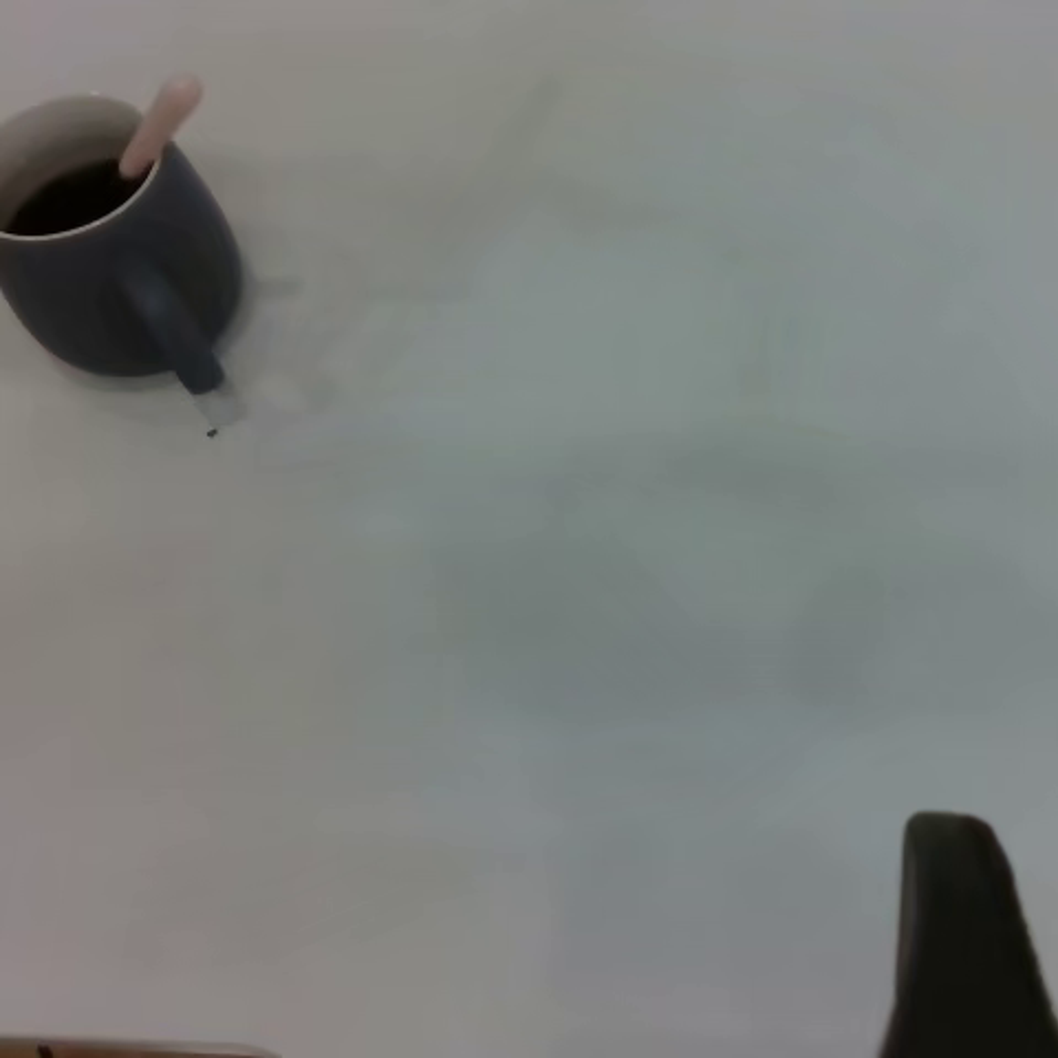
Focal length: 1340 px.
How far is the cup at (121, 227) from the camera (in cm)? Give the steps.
Physical span ≈ 10.4 cm
Opposite edges: (121, 102), (121, 375)
Span in pixels = 375 - 102 = 273 px
Distance from the camera = focal length · physical span / span in pixels = 1340 · 10.4 / 273 = 51.0 cm
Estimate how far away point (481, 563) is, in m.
0.52
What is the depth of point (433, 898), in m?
0.46
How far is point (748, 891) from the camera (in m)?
0.46
